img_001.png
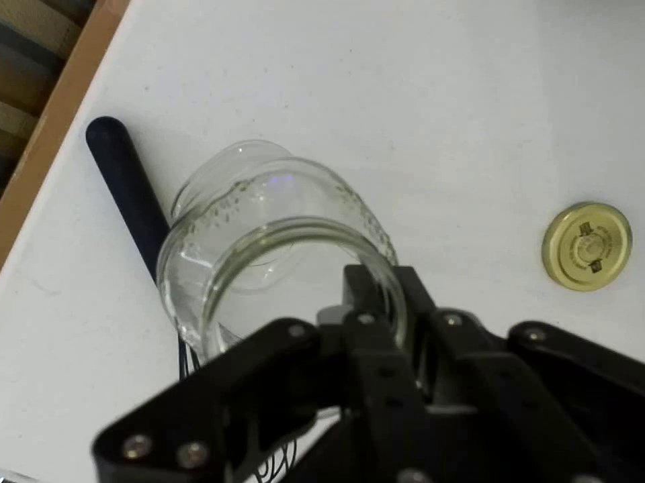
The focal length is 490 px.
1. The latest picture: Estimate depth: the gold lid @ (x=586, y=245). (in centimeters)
36.2 cm
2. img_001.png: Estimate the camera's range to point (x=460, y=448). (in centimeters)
8.7 cm
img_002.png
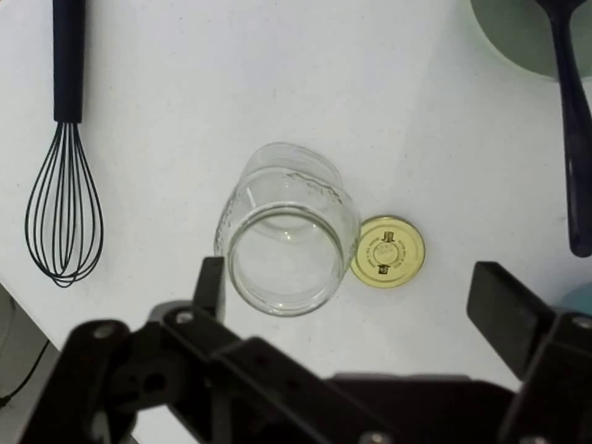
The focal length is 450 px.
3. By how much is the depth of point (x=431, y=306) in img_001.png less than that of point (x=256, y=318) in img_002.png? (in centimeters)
28.8 cm
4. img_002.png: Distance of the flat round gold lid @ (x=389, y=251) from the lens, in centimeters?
39.7 cm
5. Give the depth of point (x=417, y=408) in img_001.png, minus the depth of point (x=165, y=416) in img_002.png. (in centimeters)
-37.0 cm
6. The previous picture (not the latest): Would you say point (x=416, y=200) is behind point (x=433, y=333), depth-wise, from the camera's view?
Yes
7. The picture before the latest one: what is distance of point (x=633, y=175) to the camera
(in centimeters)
37.1 cm
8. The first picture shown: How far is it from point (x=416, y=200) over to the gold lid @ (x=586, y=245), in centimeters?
13.0 cm
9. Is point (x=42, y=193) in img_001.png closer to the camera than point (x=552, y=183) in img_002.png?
Yes
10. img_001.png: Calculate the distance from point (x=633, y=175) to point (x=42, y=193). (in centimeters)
40.3 cm
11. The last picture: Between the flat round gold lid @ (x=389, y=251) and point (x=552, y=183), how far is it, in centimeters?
14.3 cm
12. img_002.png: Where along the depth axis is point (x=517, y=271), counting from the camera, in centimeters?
41.1 cm
